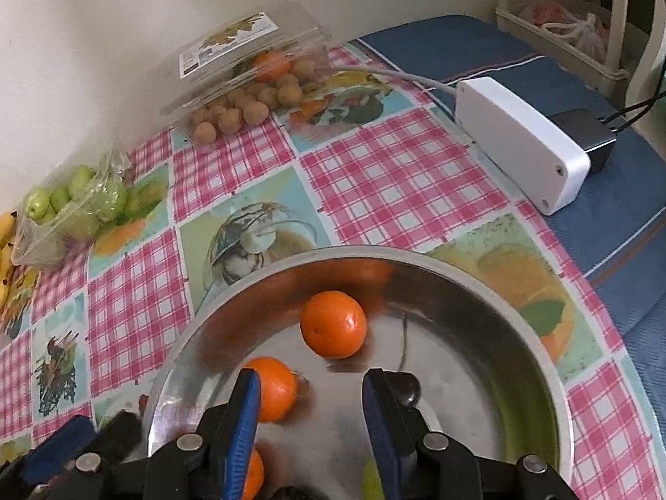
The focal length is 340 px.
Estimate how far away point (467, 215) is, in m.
0.209
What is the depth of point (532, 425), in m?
0.131
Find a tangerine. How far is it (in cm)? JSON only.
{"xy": [333, 319], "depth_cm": 17.6}
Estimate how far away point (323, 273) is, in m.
0.195
